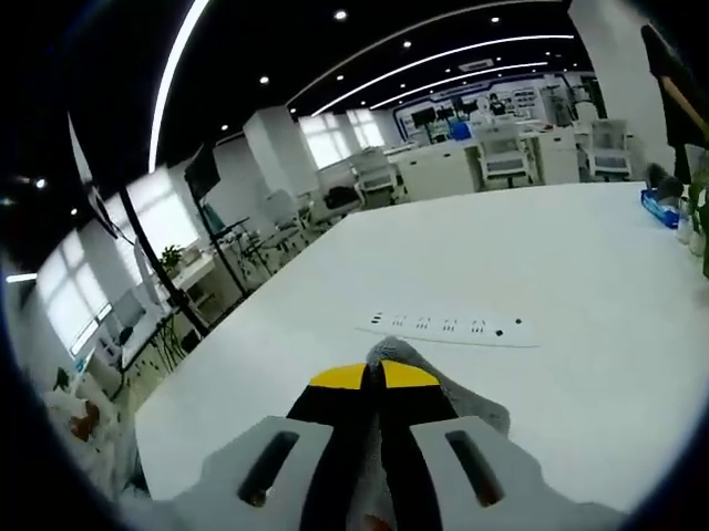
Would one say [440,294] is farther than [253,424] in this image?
Yes

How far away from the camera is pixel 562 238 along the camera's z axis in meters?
0.358

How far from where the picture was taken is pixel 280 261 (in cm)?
325.1

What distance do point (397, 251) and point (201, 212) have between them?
5.463ft

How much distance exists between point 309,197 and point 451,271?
3.538 meters

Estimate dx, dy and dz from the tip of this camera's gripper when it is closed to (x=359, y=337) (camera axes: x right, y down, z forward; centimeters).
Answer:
(-2.3, 7.4, 23.8)

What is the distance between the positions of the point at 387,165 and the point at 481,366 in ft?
8.776

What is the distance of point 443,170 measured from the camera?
2308 millimetres

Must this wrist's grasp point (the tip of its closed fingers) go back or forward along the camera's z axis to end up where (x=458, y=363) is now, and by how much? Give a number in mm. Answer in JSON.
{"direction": "forward", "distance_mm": 129}

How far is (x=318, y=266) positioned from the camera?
0.694 metres

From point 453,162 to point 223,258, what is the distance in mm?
2377

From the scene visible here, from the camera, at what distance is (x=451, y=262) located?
45.4 centimetres

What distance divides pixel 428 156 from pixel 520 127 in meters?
1.151

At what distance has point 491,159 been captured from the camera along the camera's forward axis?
1993 mm

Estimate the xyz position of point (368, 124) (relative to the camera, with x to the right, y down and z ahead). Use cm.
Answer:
(4.2, -367.7, 571.9)

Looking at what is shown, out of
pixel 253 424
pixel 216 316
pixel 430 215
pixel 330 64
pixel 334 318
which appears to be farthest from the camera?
pixel 330 64

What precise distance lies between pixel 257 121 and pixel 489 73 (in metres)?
5.808

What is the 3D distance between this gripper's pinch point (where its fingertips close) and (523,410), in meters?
0.185

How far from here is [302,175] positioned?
427.5 cm

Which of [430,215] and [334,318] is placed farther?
[430,215]

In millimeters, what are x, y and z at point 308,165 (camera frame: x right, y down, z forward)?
(-1188, -1896, 4437)

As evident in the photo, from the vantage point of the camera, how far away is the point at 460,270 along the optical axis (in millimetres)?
422

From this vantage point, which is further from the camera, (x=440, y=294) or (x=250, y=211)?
(x=250, y=211)

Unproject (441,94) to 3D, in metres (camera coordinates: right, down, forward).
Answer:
(1.962, -4.313, 4.863)

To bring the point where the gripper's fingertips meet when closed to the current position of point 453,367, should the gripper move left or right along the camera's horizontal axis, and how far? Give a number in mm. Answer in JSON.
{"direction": "right", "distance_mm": 96}

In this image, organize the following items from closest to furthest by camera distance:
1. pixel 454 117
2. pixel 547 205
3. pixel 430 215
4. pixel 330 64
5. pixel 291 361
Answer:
1. pixel 291 361
2. pixel 547 205
3. pixel 430 215
4. pixel 330 64
5. pixel 454 117

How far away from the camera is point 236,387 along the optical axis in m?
0.339
